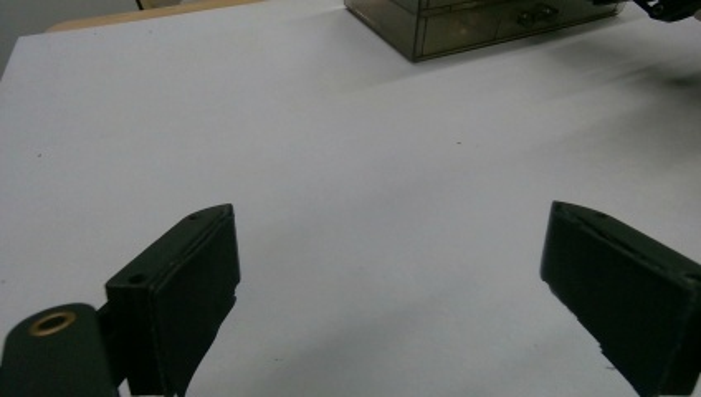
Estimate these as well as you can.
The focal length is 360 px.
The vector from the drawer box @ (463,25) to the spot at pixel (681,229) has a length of 19.5 cm.
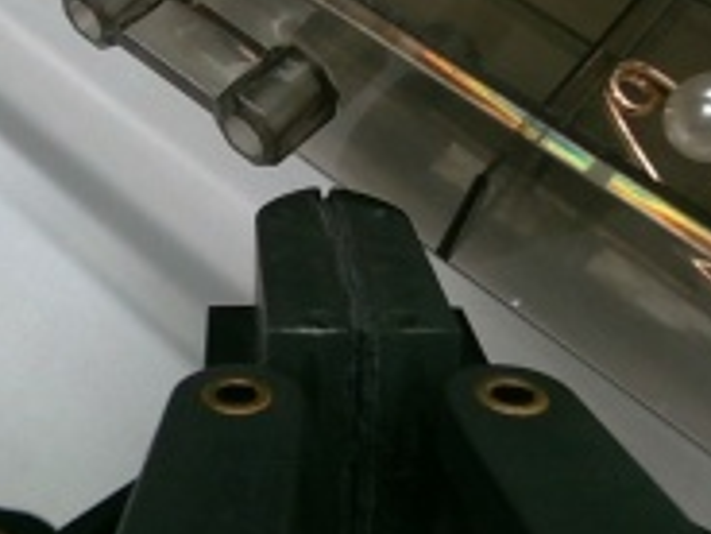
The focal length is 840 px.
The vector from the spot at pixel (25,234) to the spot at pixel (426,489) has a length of 8.9 cm.
